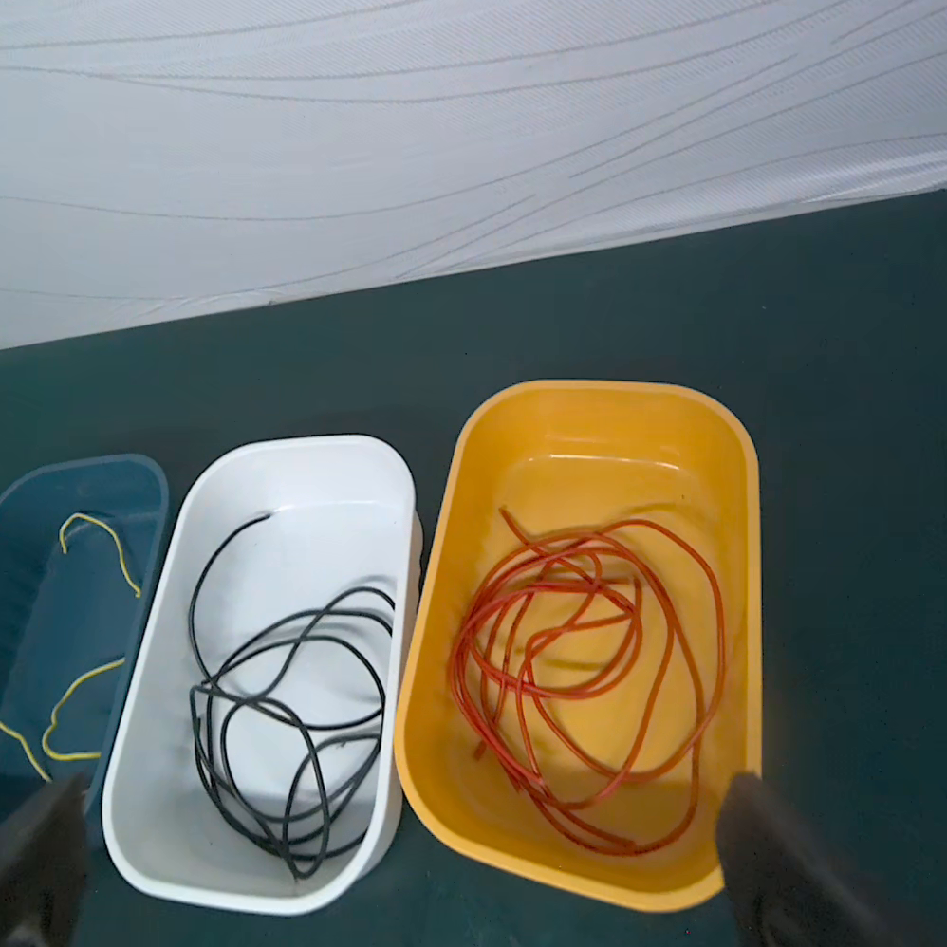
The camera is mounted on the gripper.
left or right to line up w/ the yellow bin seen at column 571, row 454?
My answer: right.
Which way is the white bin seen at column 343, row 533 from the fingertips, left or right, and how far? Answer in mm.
38 millimetres left, more or less.
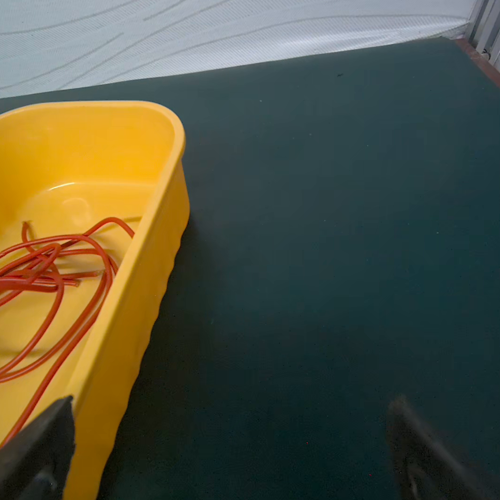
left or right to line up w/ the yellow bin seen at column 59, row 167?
My answer: left.
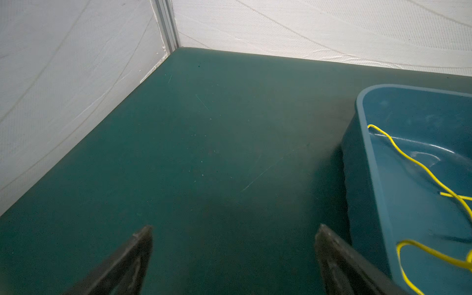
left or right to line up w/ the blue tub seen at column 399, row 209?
My answer: right.
